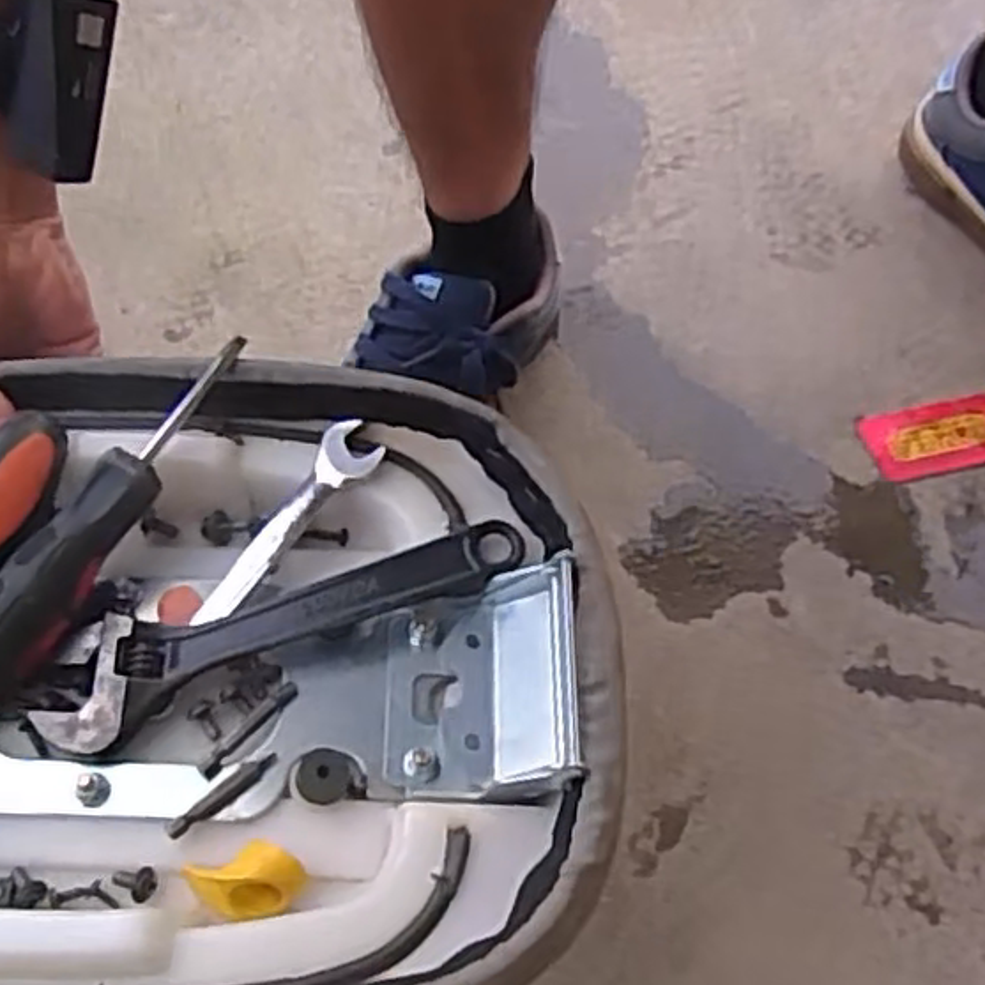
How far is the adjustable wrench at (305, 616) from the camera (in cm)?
43.6
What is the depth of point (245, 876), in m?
0.38
